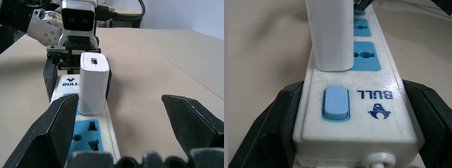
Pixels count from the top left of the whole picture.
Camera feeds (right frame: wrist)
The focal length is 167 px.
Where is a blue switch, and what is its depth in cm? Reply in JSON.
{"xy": [335, 103], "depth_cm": 7.4}
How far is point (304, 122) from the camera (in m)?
0.071
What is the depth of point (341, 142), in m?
0.066
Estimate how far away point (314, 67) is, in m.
0.098
